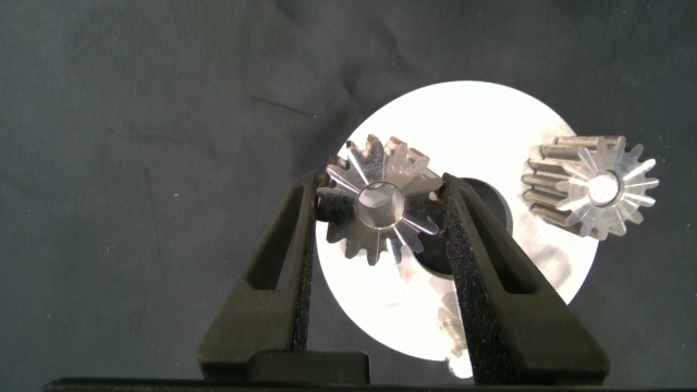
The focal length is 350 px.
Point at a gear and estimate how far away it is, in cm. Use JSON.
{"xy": [589, 181], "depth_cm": 13.7}
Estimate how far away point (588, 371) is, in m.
0.062
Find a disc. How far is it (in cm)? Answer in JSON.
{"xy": [475, 124], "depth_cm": 15.9}
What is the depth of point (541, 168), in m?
0.155
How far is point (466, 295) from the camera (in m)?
0.096
